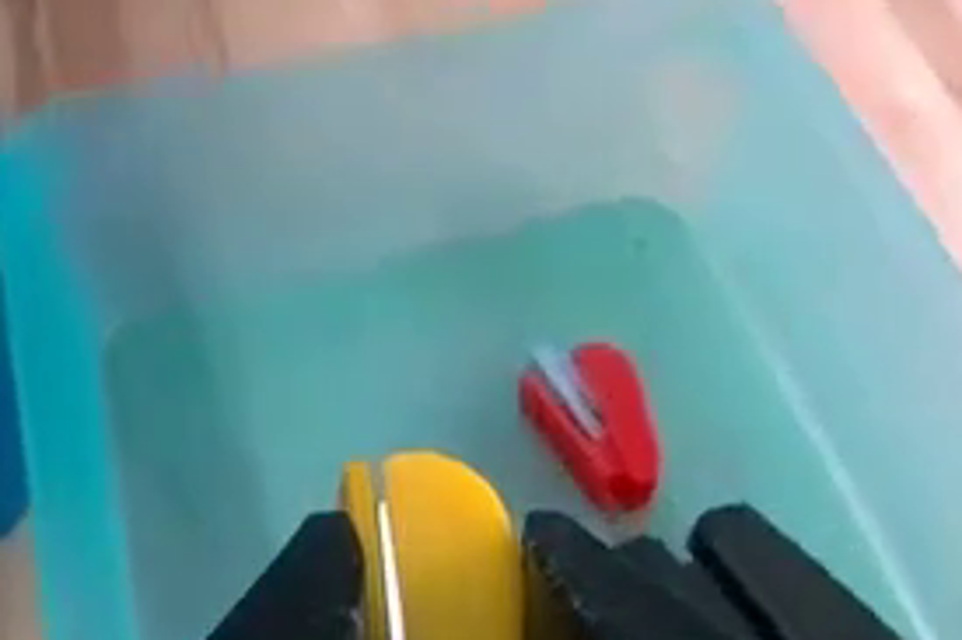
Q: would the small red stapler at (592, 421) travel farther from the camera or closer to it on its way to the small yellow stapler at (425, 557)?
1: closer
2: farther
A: 1
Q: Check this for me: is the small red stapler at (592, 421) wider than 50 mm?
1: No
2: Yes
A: 1
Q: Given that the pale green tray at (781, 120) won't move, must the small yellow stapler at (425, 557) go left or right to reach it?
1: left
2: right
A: 2
